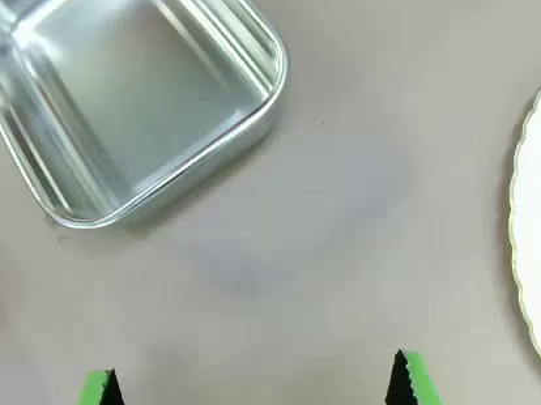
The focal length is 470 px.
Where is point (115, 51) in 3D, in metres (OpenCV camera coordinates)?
(-0.088, -0.090, 0.259)

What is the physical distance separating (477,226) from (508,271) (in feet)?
0.097

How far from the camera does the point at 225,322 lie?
234 millimetres

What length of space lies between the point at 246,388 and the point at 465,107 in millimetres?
190

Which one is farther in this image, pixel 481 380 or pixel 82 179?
pixel 82 179

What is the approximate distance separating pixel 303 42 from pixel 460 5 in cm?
10.0

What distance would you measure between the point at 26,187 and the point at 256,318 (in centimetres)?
15.3

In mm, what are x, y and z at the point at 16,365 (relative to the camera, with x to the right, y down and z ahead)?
(-147, 93, 236)

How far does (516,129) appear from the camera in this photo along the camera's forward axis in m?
0.240

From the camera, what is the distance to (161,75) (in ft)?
0.833

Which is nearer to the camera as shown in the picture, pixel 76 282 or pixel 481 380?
pixel 481 380

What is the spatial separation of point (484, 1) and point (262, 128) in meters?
0.166

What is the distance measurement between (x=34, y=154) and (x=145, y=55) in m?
0.086

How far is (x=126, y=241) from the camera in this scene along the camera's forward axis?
24.4cm

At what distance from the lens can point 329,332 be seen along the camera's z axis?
0.754ft

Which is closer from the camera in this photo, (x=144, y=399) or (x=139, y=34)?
(x=144, y=399)

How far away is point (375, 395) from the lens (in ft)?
0.731

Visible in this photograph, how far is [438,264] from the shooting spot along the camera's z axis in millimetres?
231

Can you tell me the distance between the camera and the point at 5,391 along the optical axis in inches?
9.22

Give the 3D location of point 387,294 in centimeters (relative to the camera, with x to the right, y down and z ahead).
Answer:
(5.9, 4.5, 23.1)

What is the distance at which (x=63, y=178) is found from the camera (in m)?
0.241
